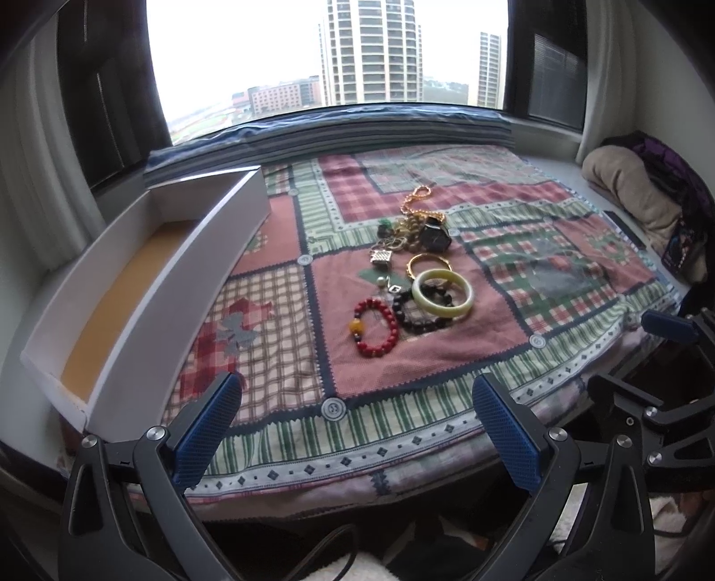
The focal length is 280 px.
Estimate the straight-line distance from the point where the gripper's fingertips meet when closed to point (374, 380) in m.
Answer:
0.141

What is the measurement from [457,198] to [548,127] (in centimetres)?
83.1

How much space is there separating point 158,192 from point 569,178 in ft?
3.931

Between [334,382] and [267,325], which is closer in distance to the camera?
[334,382]

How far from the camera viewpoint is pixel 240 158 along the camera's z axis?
25.49 inches

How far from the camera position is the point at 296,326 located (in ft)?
1.049

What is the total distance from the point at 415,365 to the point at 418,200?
362 mm

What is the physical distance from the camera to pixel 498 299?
32.6 centimetres

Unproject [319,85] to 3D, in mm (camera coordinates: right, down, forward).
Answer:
(-113, -671, 688)

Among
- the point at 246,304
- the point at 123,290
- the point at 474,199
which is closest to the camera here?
the point at 246,304

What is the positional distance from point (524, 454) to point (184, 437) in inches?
3.97

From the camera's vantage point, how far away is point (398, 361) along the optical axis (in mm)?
275

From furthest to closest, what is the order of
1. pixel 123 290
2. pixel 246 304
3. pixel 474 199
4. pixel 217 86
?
pixel 217 86 → pixel 474 199 → pixel 123 290 → pixel 246 304

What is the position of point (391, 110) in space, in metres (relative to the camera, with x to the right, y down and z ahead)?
(0.108, -0.551, 0.680)

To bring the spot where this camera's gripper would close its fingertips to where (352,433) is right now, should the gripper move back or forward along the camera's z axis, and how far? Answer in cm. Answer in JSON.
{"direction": "forward", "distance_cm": 10.1}

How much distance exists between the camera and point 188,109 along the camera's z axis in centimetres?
62.4

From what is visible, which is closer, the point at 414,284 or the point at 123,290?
the point at 414,284

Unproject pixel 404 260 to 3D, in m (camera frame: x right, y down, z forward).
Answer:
(0.071, -0.052, 0.394)

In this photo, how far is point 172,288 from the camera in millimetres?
267

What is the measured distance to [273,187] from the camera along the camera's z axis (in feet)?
1.940

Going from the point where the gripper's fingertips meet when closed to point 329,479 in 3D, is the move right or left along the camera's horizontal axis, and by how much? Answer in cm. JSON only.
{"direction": "left", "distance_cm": 2.2}

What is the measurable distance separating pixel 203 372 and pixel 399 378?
224 millimetres

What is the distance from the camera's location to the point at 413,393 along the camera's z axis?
0.833 feet

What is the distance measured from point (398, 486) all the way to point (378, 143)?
0.787 meters

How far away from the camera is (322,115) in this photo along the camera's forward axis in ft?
2.192

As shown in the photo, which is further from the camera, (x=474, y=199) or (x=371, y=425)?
(x=474, y=199)

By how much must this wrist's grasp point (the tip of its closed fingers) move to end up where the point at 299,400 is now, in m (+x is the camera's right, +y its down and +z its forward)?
(-0.054, 0.065, 0.118)
